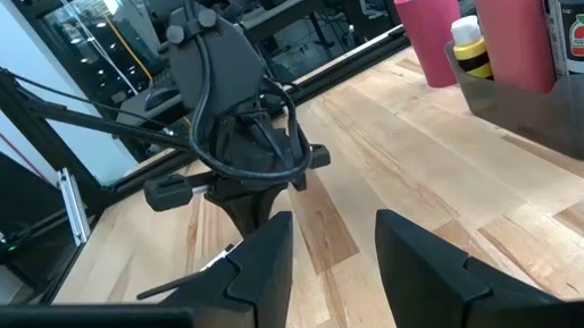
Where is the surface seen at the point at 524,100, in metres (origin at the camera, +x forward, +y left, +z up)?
(0.318, -0.207, 0.057)

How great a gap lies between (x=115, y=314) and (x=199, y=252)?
43.8cm

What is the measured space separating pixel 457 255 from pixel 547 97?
283 mm

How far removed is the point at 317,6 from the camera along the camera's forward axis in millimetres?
1204

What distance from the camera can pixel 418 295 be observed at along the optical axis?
2.94 inches

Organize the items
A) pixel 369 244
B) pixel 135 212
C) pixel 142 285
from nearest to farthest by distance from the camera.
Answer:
pixel 369 244
pixel 142 285
pixel 135 212

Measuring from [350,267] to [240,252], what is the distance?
25.5 centimetres

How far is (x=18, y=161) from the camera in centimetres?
357.5

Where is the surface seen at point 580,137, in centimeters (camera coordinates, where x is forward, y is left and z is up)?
(28.1, -22.9, 2.1)

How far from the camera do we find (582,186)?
0.270m

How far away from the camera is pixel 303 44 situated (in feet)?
13.546

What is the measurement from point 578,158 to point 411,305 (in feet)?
0.994

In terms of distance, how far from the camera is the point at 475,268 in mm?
67

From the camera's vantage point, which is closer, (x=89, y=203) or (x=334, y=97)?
(x=334, y=97)

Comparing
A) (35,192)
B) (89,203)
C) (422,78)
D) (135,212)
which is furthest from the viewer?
(35,192)

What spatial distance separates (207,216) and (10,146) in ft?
12.888

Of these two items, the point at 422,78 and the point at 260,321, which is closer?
the point at 260,321

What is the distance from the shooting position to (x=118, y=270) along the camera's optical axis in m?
0.512

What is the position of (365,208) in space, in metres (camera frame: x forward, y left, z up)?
(0.372, -0.075, -0.045)

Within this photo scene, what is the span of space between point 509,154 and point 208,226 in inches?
14.39

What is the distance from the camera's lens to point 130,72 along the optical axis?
3758 millimetres

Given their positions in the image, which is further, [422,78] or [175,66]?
[422,78]

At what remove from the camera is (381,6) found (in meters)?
3.177
